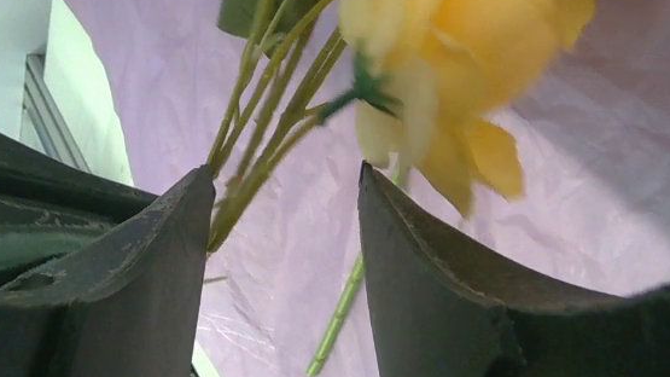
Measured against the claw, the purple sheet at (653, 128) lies right.
